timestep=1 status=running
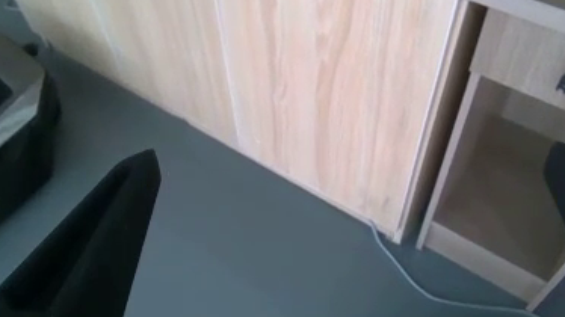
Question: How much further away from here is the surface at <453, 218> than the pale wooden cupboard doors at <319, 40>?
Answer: 22.2 cm.

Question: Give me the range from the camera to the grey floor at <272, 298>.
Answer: 110.8 cm.

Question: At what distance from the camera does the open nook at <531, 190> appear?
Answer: 111.6 cm.

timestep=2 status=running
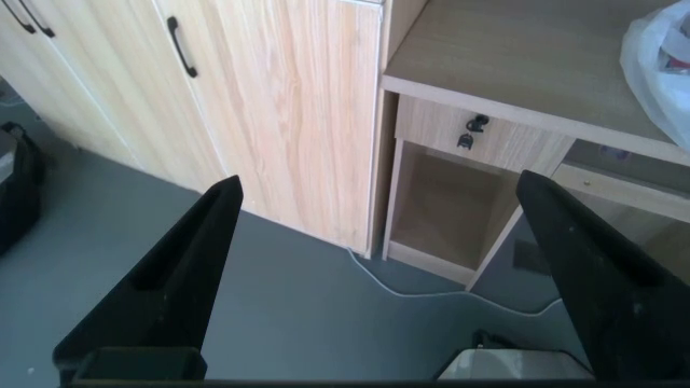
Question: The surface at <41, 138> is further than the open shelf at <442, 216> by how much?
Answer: 39.8 cm.

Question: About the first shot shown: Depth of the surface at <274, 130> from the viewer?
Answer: 111.0 cm.

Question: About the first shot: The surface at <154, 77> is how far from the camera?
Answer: 126.4 cm.

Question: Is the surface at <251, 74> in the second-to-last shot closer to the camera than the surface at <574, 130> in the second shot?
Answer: No.

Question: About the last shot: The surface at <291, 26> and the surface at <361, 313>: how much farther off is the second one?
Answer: 48.6 cm.

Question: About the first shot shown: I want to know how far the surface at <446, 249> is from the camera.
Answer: 111.8 cm.

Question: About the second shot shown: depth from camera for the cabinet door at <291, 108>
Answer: 72.9 cm.

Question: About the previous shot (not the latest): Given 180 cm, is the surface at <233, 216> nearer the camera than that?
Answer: Yes.

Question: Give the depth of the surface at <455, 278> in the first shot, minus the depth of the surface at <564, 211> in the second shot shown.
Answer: 101.7 cm.

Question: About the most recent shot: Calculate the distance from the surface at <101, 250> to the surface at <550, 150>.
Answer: 134.9 cm.

